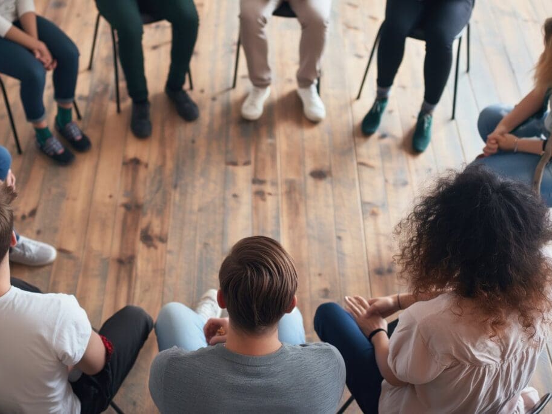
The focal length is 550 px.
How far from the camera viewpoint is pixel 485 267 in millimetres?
1133

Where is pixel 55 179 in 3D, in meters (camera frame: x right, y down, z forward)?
(-0.97, -0.12, 2.38)

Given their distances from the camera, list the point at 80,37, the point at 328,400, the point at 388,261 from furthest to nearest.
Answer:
the point at 80,37 > the point at 388,261 > the point at 328,400

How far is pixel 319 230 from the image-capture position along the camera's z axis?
7.54ft

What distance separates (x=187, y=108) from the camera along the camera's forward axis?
8.65 feet

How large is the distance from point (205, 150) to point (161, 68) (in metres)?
0.62

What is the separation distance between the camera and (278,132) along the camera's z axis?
8.65 feet

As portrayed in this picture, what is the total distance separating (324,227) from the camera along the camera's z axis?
2.31m

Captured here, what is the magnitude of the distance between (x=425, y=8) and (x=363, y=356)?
1586mm

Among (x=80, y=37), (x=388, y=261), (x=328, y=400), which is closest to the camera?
(x=328, y=400)

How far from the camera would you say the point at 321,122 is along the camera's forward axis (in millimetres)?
2690

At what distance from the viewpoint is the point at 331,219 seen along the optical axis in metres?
2.34

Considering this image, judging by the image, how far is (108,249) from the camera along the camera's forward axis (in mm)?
2174

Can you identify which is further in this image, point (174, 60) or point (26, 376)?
point (174, 60)

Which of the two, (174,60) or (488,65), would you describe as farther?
(488,65)

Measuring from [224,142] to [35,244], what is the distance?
95 centimetres

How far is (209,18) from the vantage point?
3.14 m

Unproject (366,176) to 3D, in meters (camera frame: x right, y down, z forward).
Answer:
(0.41, -0.14, 2.50)

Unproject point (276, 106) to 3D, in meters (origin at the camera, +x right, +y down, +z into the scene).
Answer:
(0.00, -0.50, 2.74)

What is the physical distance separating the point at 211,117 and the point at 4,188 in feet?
4.98

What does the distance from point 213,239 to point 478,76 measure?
1720 mm

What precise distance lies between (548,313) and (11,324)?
1.14m

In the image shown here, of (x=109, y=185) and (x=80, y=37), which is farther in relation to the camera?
(x=80, y=37)
